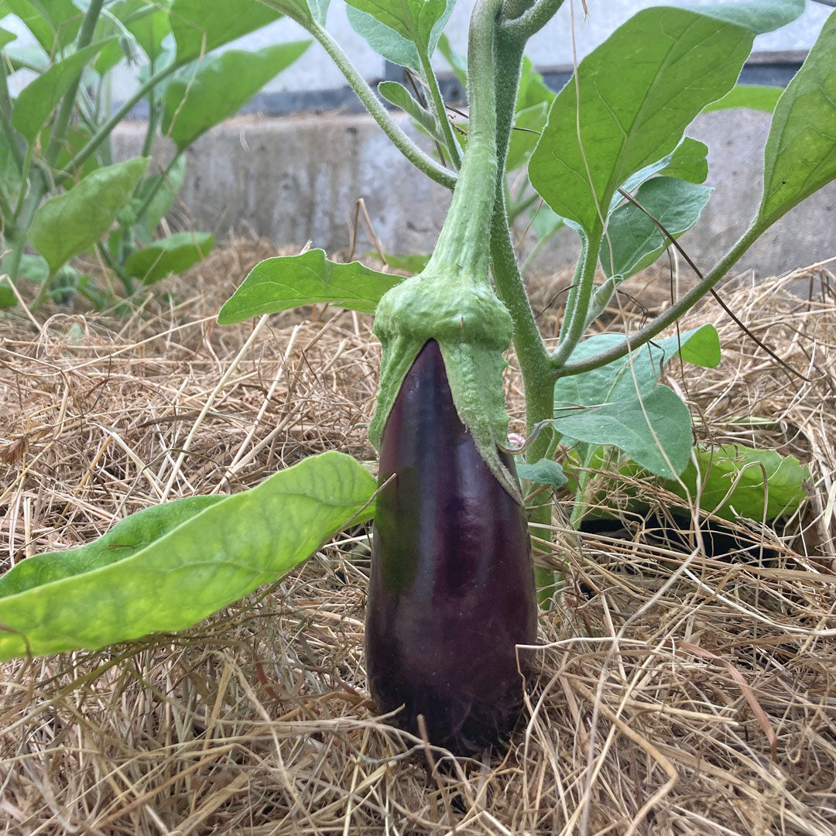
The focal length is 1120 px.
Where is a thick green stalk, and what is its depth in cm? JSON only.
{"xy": [662, 316], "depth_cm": 49.6}
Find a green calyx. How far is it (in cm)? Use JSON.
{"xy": [460, 352], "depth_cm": 42.0}
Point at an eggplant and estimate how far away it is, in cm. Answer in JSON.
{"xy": [446, 573], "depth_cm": 42.5}
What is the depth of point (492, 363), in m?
0.43
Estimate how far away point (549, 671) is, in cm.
48.0
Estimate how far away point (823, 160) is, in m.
0.47
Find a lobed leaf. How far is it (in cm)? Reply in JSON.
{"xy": [306, 286], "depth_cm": 51.3}
